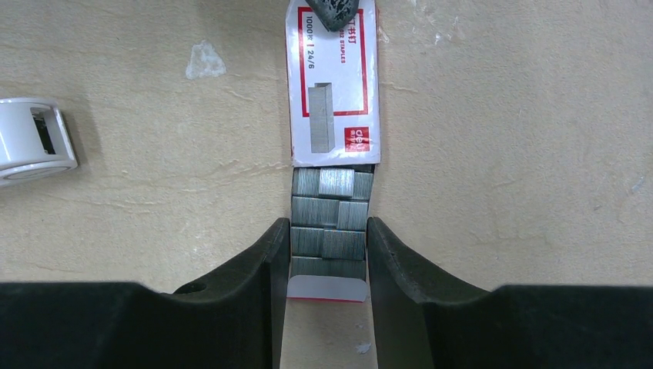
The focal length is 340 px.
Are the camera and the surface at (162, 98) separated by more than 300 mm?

no

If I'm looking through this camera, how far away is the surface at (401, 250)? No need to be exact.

The surface at (401, 250) sits 102 mm from the camera.

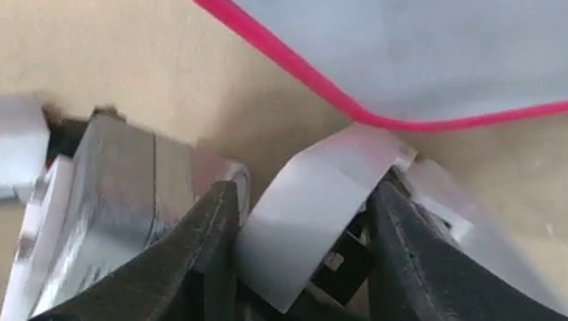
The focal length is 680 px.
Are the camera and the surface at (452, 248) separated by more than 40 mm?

yes

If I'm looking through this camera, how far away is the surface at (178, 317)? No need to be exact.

The surface at (178, 317) sits 97 mm from the camera.

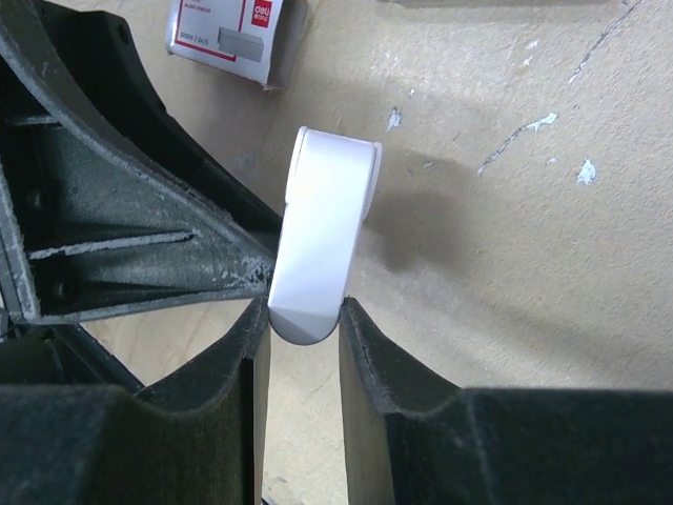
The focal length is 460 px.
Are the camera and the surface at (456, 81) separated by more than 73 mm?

yes

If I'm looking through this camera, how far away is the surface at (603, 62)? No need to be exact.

The surface at (603, 62) sits 144 mm from the camera.

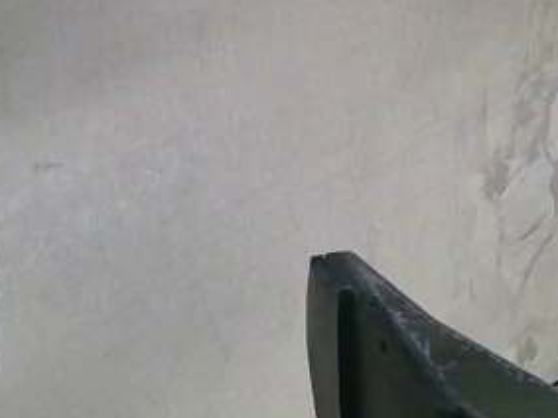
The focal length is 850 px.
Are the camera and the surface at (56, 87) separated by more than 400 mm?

no

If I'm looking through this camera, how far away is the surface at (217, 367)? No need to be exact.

The surface at (217, 367) sits 282 mm from the camera.

